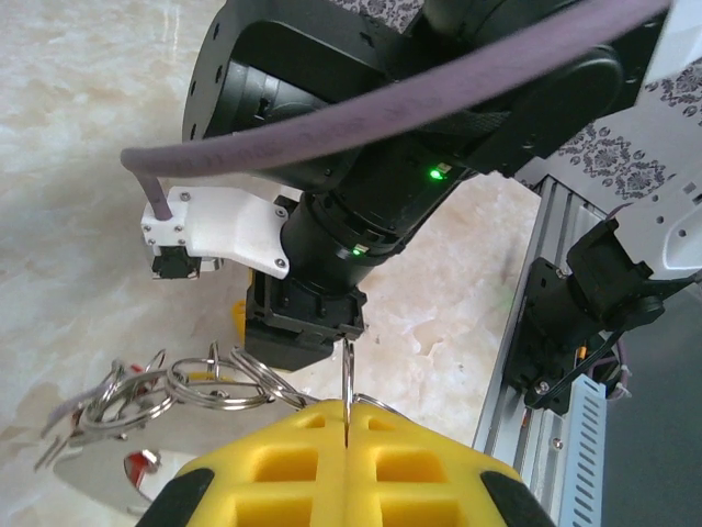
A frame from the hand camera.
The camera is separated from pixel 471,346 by 16.7 inches.
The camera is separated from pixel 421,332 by 16.3 inches.
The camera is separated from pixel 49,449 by 10.0 inches.
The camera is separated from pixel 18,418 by 10.2 inches.
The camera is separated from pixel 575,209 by 26.1 inches.
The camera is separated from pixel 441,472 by 2.6 inches.
